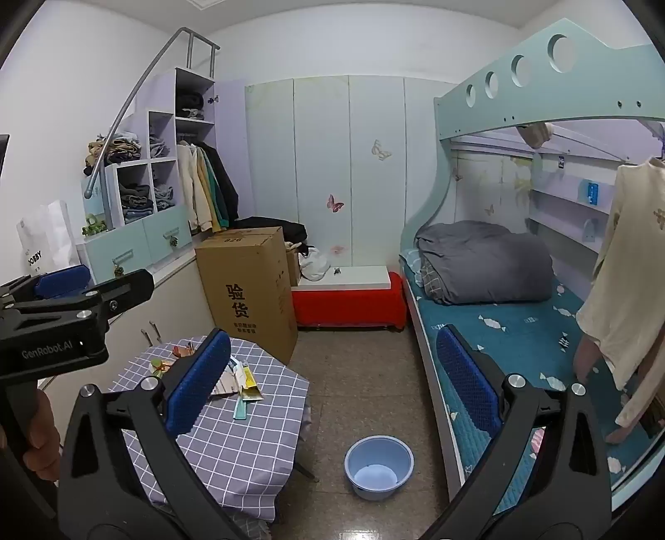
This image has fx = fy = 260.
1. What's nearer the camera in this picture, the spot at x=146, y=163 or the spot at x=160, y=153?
the spot at x=146, y=163
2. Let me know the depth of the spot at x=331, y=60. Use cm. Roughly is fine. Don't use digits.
one hundred forty-eight centimetres
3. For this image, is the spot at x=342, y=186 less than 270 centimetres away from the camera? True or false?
true
